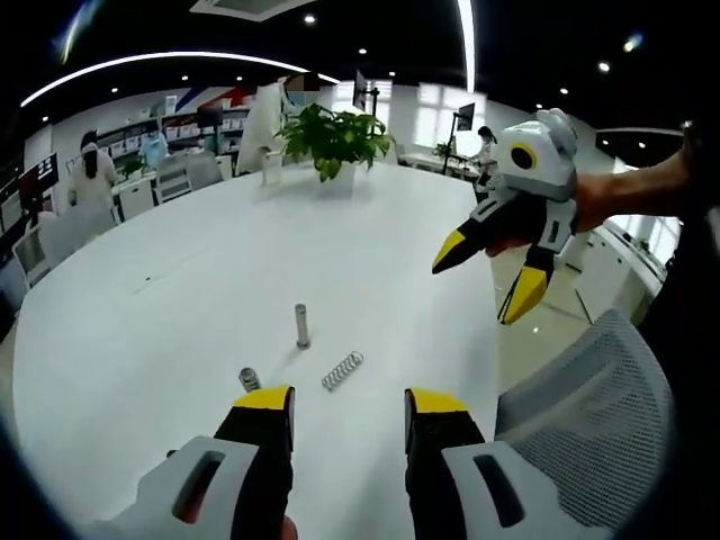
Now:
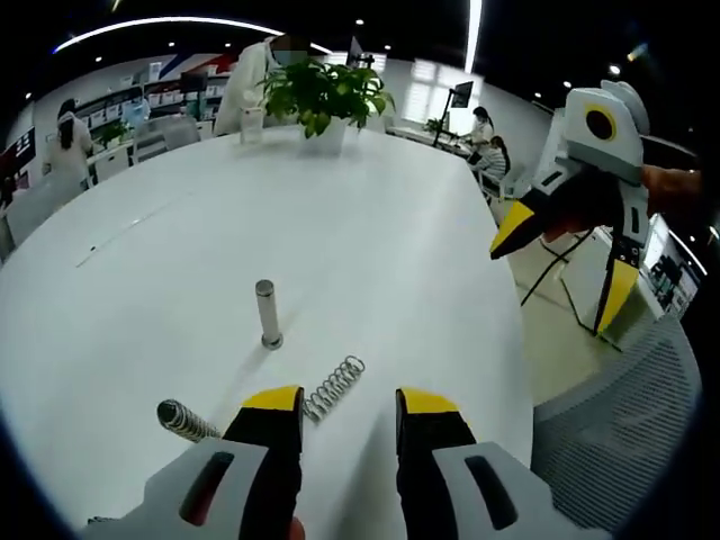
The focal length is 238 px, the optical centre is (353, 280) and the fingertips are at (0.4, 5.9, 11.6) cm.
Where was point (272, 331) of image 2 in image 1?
[303, 337]
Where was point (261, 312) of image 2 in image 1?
[298, 324]
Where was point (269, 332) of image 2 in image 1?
[301, 338]
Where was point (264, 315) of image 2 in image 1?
[300, 326]
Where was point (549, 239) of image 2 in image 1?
[491, 254]
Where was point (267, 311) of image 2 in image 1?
[301, 323]
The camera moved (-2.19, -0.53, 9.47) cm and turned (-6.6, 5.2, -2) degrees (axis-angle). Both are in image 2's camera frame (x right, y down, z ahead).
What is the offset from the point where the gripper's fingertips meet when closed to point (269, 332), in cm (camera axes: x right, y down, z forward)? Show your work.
Same point in image 1: (301, 338)
Lens distortion: small
Without the rotation = (301, 338) rotated by (6.6, -5.2, 2) degrees = (278, 308)
Disparity in y = 308 - 332 = -24 px
Pixels from centre = 308 - 280 = 28 px
Depth = (focal length * move down - pixels from centre * move ahead) / disparity = (238 * (-0.53) - 28 * 9.47) / (-24) = (-126.14 - 265.16) / (-24) = -391.3 / (-24) = 16.3 cm
Right of the camera ≈ -6.1 cm
Down from the camera ≈ 3.8 cm
Offset = (right, down, depth) - fingertips = (-6.1, 3.8, 16.3) - (0.4, 5.9, 11.6) = (-6.5, -2.1, 4.7) cm
Is that point where the fingertips would close? no
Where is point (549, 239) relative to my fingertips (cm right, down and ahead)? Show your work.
Same point in image 1: (491, 254)
Lens distortion: too large to triangulate
Estimated depth ≈ 15.3 cm
Right of the camera ≈ 17.0 cm
Down from the camera ≈ -3.6 cm
Offset = (right, down, depth) - fingertips = (17.0, -3.6, 15.3) - (0.4, 5.9, 11.6) = (16.6, -9.5, 3.7) cm
Is that point where the fingertips would close? no
